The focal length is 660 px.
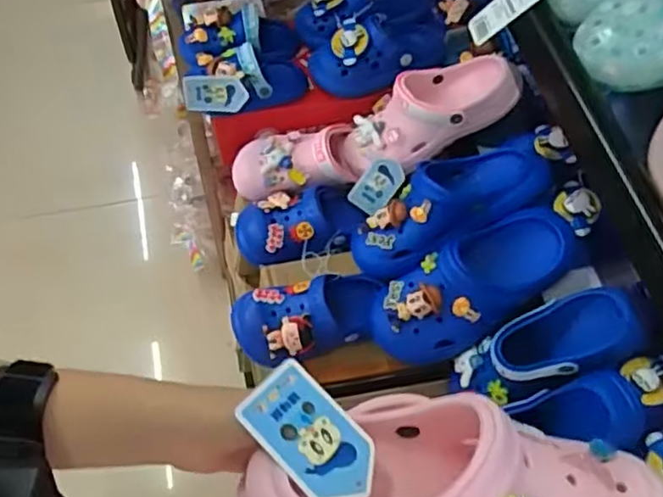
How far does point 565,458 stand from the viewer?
356 millimetres

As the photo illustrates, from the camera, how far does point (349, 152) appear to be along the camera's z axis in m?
0.844

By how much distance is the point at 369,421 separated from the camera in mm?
377

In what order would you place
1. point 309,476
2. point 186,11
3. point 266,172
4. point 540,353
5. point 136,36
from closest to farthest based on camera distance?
1. point 309,476
2. point 540,353
3. point 266,172
4. point 186,11
5. point 136,36

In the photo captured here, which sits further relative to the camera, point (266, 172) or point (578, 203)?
point (266, 172)

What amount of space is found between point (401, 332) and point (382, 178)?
0.218 meters

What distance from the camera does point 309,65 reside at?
916 mm

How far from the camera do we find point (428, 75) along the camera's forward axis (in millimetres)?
828

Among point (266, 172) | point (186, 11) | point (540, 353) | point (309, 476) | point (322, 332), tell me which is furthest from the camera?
point (186, 11)

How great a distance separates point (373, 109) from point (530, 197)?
0.236 meters

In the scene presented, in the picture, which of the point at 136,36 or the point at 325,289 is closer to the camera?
the point at 325,289

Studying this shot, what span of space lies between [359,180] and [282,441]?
0.526 metres

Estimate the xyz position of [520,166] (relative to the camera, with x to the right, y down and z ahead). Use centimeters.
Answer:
(21.0, -9.1, 75.6)

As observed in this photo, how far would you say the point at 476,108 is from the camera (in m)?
0.791

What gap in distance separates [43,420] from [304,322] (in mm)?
389

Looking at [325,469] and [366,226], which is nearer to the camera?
[325,469]

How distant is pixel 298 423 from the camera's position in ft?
1.174

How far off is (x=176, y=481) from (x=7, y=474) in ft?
3.360

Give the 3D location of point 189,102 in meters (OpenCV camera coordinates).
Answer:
(-0.183, -0.188, 0.843)

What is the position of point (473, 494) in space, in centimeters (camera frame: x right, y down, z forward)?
(6.8, 11.8, 31.5)

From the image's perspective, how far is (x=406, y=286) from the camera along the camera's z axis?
71.8 cm

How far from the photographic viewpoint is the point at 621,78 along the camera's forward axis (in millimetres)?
593

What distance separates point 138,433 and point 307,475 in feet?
0.338
